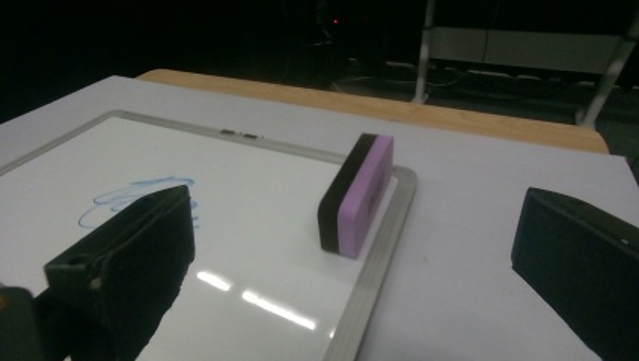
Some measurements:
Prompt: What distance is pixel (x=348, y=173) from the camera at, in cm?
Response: Roughly 25.3 centimetres from the viewpoint.

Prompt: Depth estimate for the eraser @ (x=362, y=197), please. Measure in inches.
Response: 9.1 inches or so.

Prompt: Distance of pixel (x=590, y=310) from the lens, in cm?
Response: Around 6.9 centimetres.

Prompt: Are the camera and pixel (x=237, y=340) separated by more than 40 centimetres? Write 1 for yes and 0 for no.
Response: 0

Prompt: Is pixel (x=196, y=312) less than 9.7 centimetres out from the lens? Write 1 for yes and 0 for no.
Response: 0

